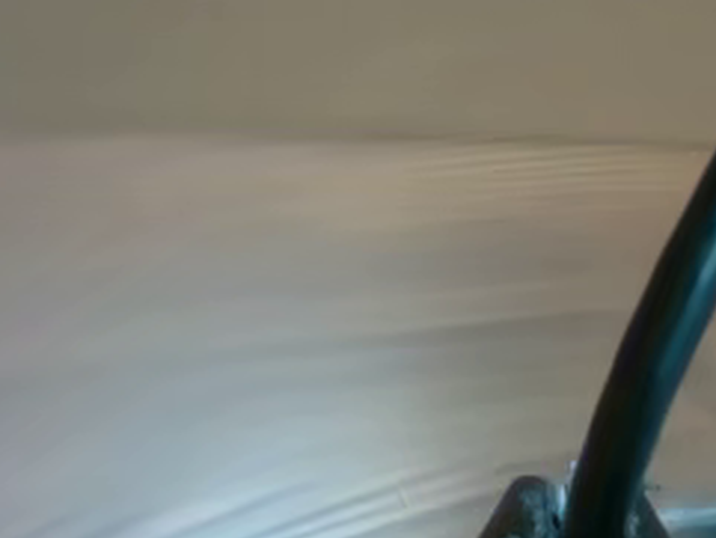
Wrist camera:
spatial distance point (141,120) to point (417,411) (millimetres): 272
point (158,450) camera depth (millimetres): 606
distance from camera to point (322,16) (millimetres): 623
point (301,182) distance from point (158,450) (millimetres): 208
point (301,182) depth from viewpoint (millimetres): 712
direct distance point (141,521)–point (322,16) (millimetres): 314
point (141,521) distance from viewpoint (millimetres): 586
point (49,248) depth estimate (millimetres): 647
